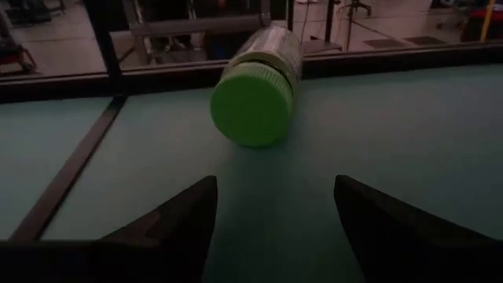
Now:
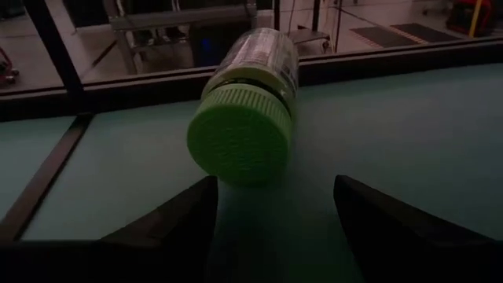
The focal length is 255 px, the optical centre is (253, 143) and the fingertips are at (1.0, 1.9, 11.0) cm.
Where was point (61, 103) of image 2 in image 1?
[101, 85]
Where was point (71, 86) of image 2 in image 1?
[109, 70]
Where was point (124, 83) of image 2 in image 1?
[156, 70]
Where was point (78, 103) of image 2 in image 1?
[116, 86]
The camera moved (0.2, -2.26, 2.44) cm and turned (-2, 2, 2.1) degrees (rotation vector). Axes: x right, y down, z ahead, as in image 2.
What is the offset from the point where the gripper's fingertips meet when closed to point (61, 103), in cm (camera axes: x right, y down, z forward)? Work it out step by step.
Same point in image 1: (101, 85)
Lens distortion: small
With the camera's turn undone = (101, 85) rotated by (2, -2, -2.1) degrees = (85, 80)
Parallax in x = 85 - 61 = 24 px
Pixels from centre = 85 - 253 = -168 px
Depth = (focal length * move right - pixels from centre * move ahead) / parallax = (255 * 0.2 - (-168) * 2.44) / 24 = (51 - (-409.92)) / 24 = 460.92 / 24 = 19.2 cm
Right of the camera ~ -14.6 cm
Down from the camera ~ -3.1 cm
Offset = (right, down, depth) - fingertips = (-14.6, -3.1, 19.2) - (1.0, 1.9, 11.0) = (-15.6, -5.0, 8.2) cm
Between the fingers? no
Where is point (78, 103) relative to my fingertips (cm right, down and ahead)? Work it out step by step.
Same point in image 1: (116, 86)
Lens distortion: small
With the camera's turn undone = (116, 86) rotated by (2, -2, -2.1) degrees = (101, 81)
Parallax in x = 101 - 78 = 23 px
Pixels from centre = 101 - 253 = -152 px
Depth = (focal length * move right - pixels from centre * move ahead) / parallax = (255 * 0.2 - (-152) * 2.44) / 23 = (51 - (-370.88)) / 23 = 421.88 / 23 = 18.3 cm
Right of the camera = (x - centre x) * depth / focal length = (78 - 253) * 18.3 / 255 = -12.6 cm
Down from the camera = (y - centre y) * depth / focal length = (103 - 143) * 18.3 / 255 = -2.9 cm
Offset = (right, down, depth) - fingertips = (-12.6, -2.9, 18.3) - (1.0, 1.9, 11.0) = (-13.6, -4.8, 7.3) cm
Between the fingers? no
